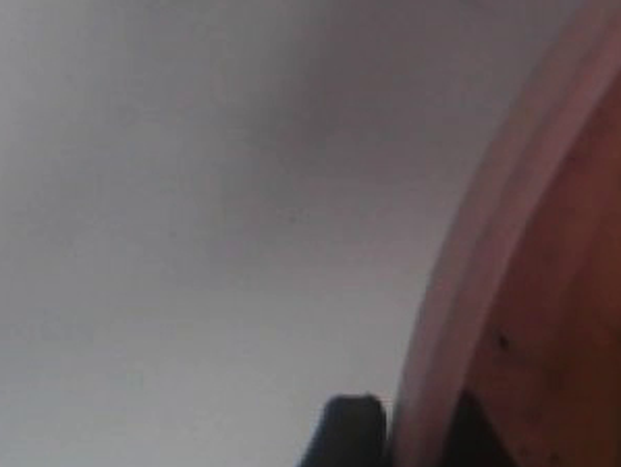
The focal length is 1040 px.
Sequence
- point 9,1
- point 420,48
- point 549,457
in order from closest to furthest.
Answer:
point 549,457 → point 9,1 → point 420,48

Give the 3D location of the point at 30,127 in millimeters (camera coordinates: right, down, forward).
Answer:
(-52, -20, 199)

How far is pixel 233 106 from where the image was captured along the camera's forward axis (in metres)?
0.207

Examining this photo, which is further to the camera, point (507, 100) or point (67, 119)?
point (507, 100)

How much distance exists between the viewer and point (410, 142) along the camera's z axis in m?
0.219

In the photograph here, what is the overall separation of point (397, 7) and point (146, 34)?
0.051 m

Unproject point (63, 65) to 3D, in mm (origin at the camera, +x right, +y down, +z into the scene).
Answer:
(-46, -31, 197)

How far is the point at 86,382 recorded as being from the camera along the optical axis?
217 millimetres

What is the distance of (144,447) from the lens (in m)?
0.225

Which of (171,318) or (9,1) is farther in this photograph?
(171,318)

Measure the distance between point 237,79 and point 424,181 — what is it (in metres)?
0.047

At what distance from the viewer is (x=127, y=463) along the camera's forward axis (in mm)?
225

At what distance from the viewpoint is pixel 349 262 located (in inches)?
8.82

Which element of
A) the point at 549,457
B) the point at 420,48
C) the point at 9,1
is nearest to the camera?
the point at 549,457

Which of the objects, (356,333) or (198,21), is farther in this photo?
(356,333)

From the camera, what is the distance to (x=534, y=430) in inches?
4.84

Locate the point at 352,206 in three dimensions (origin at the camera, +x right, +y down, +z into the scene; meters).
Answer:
(0.009, -0.006, 0.220)

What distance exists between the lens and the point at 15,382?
21.4 centimetres

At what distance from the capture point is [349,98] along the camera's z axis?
0.698ft

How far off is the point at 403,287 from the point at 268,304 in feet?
0.100

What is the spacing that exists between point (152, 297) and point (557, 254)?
4.54 inches

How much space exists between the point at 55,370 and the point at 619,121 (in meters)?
0.138

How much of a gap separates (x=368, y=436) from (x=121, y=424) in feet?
0.419
